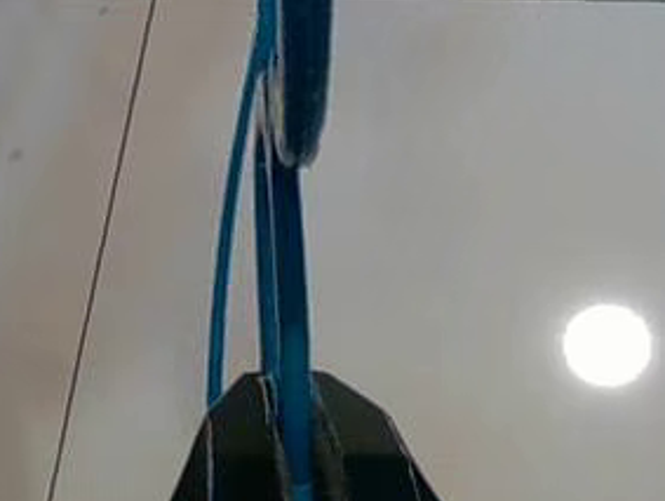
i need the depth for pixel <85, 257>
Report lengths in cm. 82.5 cm.
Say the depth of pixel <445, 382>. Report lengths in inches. Somewhere near 29.6 in.
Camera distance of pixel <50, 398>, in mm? Pixel <50, 398> sits about 797 mm away.
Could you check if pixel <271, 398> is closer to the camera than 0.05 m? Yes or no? no
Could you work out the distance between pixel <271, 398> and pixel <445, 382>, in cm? About 67.3 cm.
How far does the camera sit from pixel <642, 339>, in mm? Its depth is about 740 mm.
